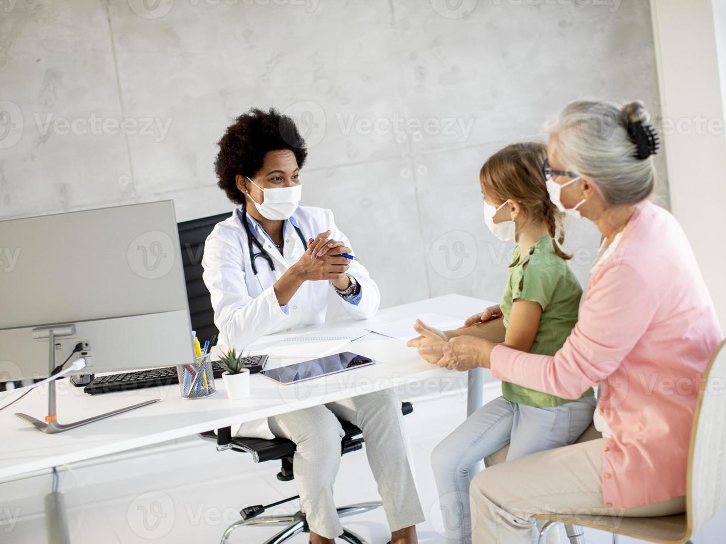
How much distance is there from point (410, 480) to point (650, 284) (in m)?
1.05

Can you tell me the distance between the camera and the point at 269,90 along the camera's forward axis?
12.2 feet

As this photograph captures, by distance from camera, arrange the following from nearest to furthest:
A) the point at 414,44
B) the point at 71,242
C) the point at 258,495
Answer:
the point at 71,242
the point at 258,495
the point at 414,44

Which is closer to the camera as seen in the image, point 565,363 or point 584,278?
point 565,363

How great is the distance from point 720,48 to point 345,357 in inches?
107

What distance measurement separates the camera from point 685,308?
1528 mm

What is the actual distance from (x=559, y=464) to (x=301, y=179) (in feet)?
8.16

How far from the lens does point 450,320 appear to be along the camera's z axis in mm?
2396

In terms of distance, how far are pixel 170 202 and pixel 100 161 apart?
2.08m

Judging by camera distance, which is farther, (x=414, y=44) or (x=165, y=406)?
(x=414, y=44)

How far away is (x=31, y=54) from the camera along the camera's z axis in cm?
349

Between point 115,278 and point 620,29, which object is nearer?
point 115,278

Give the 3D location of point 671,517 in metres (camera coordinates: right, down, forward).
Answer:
(0.65, 0.52, 1.54)

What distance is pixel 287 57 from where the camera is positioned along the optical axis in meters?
3.72

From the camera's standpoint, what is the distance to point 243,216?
2784 mm

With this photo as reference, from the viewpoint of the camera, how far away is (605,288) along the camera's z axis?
1.53m

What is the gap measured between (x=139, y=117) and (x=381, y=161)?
1283 millimetres

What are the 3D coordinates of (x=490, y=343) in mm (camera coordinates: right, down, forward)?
(324, 182, 1839)

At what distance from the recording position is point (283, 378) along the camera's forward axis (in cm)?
192

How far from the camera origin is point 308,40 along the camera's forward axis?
147 inches

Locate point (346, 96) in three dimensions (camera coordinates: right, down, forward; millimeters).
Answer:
(-87, -933, 3813)

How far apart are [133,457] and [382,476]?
80.7 inches

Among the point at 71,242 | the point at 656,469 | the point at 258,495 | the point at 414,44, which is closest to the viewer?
the point at 656,469
